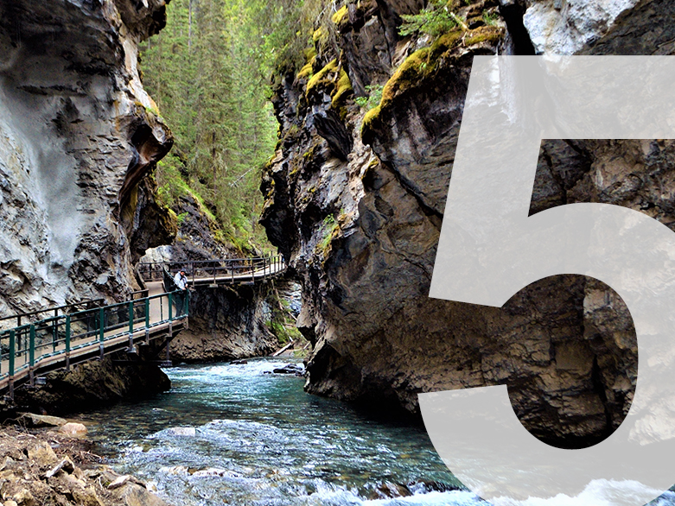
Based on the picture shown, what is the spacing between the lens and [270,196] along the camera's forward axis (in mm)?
23350

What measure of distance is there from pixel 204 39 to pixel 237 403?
2640 cm

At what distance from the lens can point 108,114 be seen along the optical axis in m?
16.6

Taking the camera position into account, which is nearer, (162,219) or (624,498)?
(624,498)

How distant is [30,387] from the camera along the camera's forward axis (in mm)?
13001

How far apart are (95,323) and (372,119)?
9.53m

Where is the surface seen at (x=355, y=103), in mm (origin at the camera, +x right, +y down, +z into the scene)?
(403, -3853, 13867)

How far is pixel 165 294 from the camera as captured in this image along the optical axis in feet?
51.2

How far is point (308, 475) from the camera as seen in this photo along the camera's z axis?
897 cm

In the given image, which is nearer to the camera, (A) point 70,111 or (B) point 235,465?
(B) point 235,465

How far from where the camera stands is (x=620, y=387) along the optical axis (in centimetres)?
976

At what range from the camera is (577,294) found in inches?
421

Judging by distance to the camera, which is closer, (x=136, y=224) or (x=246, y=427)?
(x=246, y=427)

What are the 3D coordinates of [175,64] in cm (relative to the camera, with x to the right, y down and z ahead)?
(-1019, -1181, 3207)

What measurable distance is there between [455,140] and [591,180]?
2387 millimetres

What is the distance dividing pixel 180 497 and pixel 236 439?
3.63 meters

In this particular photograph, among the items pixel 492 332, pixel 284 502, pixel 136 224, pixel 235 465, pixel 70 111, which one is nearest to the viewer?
pixel 284 502

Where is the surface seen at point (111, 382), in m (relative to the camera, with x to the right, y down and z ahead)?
(-7.24, 4.17, 16.32)

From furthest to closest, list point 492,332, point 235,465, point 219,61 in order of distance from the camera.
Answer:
point 219,61 → point 492,332 → point 235,465

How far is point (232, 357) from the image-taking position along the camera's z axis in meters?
29.8

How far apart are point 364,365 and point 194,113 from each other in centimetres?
2438

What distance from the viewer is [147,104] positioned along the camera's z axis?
18.4 meters

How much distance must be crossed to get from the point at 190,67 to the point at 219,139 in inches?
213
